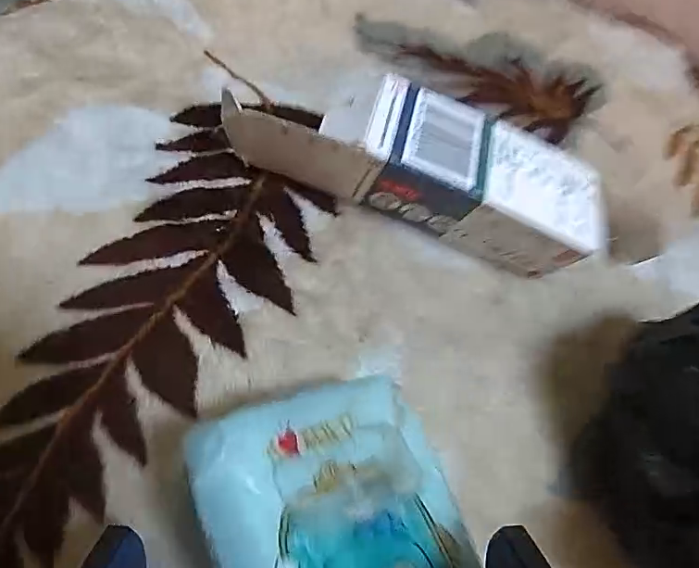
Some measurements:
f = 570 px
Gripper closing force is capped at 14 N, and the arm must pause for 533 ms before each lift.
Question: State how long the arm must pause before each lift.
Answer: The arm must pause for 533 ms before each lift.

Question: What's nearer the camera in this picture, the white carton seen at (458,173) or the crumpled black plastic bag seen at (692,481)?
Answer: the crumpled black plastic bag

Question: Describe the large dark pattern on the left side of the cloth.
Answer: It is a dark brown frond with pointed leaflets along a lighter brown stem.

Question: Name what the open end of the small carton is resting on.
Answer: The dark brown leaf design

Question: depth check: the spot at (428,162) beyond the spot at (96,480)? True or false?
Answer: true

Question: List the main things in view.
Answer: An open small carton, a light blue packet, a black object at the right edge and a leaf-patterned cloth are in view.

